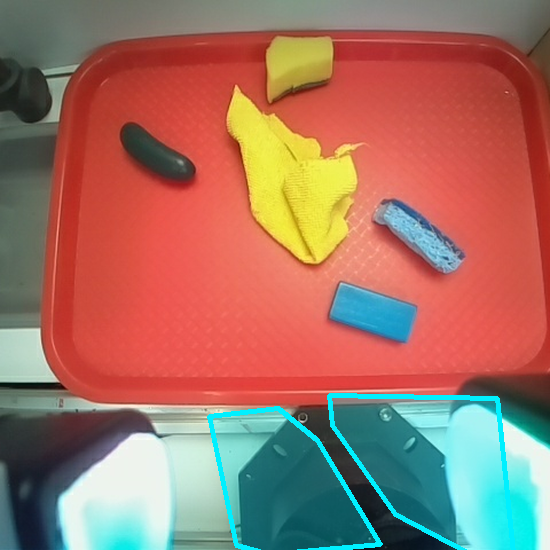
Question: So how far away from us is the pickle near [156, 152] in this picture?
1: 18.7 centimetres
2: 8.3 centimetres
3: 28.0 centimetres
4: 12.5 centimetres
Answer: 3

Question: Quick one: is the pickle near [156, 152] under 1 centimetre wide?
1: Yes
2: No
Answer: 2

